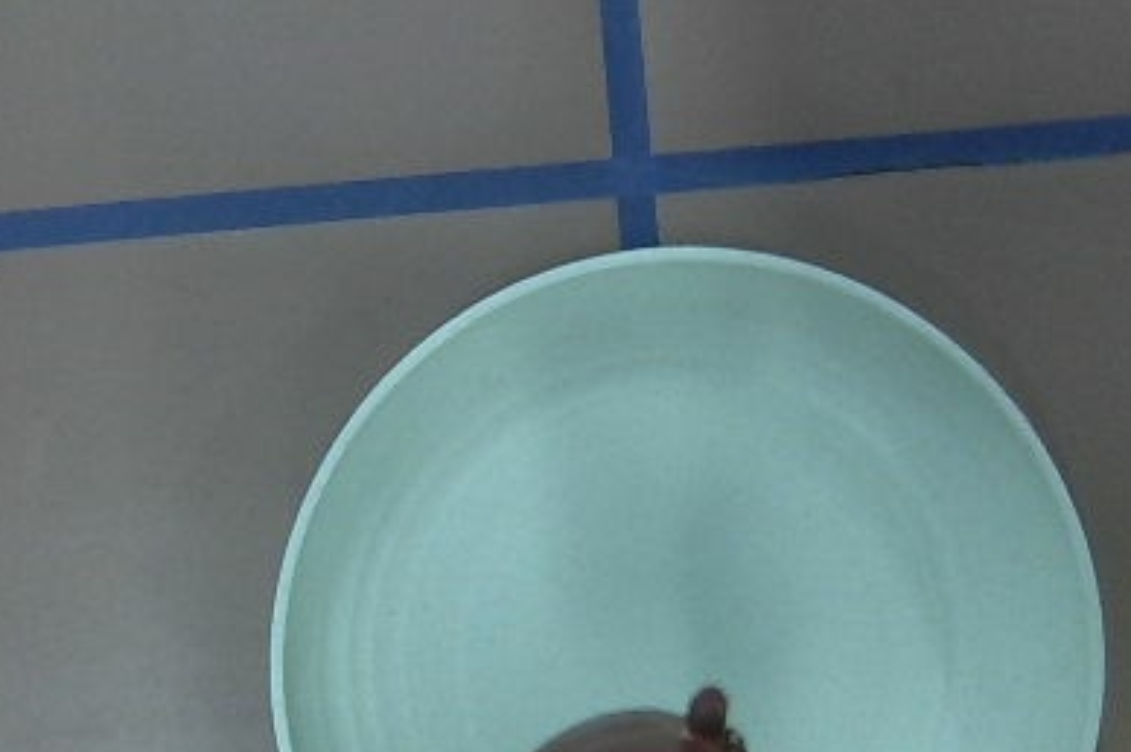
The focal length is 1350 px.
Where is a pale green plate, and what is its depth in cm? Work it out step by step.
Pixel: (671, 473)
Opposite edges: (280, 578), (1098, 725)
Size in pixels = sqrt((1098 - 280)^2 + (725 - 578)^2) = 831 px
Physical size: about 19.8 cm
Distance = focal length * physical size / size in pixels = 1350 * 19.8 / 831 = 32.2 cm
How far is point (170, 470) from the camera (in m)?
0.34
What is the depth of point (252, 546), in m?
0.34
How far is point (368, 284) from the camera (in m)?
0.34
